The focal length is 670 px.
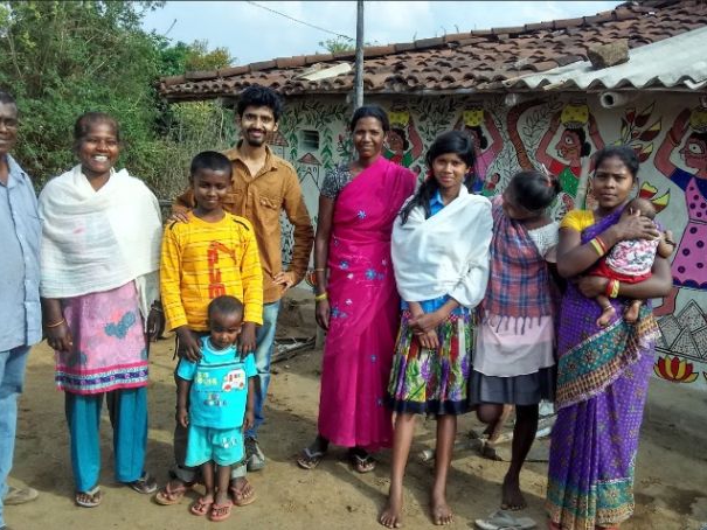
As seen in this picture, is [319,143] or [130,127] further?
[130,127]

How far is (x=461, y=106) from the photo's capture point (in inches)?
216

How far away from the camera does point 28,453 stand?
3.62m

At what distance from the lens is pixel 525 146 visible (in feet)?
16.8

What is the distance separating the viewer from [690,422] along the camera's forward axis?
465 cm

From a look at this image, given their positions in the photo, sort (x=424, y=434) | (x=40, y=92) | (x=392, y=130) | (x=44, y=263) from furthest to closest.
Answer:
(x=40, y=92), (x=392, y=130), (x=424, y=434), (x=44, y=263)

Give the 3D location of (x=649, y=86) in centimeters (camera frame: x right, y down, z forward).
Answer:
(176, -106, 395)

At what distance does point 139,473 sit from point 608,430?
6.93ft

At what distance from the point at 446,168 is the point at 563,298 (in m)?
0.73

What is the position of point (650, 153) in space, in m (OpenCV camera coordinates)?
(1.99, -0.75, 4.44)

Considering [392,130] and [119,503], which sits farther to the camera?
[392,130]

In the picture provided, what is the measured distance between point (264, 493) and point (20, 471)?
1.26m

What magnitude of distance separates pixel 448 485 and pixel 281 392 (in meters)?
1.76

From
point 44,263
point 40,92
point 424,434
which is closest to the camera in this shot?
point 44,263

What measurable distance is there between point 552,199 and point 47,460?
286 cm

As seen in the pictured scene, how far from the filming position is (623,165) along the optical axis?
253cm

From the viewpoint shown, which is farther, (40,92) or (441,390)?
(40,92)

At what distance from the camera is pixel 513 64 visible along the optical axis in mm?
5233

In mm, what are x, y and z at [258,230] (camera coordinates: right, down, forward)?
(-454, -166, 3236)

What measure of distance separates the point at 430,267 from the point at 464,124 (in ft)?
9.56

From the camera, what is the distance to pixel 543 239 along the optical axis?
276 cm

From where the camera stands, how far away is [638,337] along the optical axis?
2.58 metres

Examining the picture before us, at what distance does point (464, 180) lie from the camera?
3024 mm
